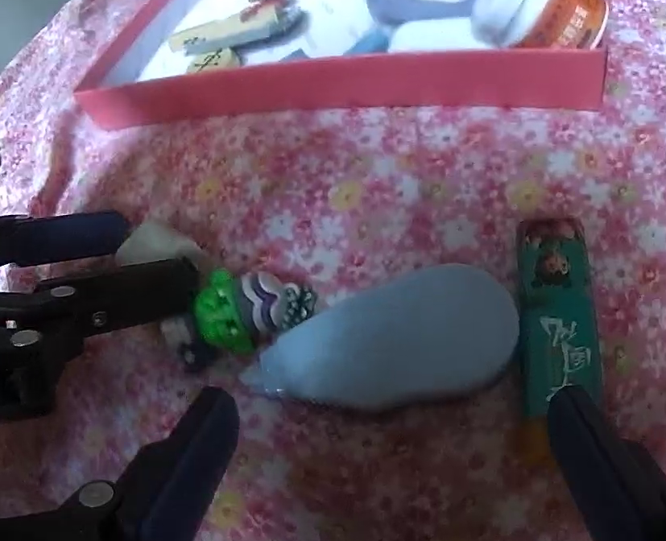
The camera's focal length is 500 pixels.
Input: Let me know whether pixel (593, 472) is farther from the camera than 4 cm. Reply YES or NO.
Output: YES
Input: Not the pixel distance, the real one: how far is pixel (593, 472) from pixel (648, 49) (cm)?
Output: 20.9 cm
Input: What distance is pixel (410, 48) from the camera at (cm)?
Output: 19.4 cm
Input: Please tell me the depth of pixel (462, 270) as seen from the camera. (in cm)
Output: 14.4 cm
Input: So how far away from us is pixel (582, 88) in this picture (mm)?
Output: 166 mm
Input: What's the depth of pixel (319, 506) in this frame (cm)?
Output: 13.2 cm
